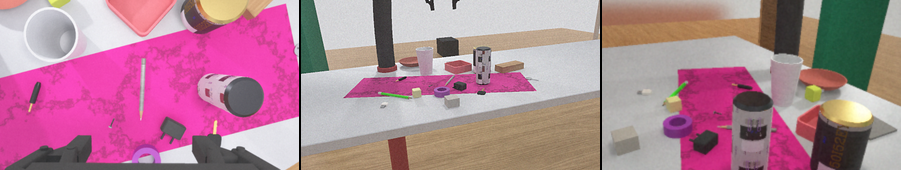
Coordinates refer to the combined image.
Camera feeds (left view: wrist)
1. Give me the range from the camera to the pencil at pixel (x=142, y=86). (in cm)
41.3cm
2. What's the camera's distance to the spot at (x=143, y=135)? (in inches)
16.9in
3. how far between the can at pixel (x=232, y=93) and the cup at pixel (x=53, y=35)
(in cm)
29.4cm
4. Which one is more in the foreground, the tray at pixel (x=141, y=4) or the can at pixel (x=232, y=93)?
the can
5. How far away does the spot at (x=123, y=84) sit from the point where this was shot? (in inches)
16.5in
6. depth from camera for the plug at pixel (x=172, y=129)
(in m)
0.408m
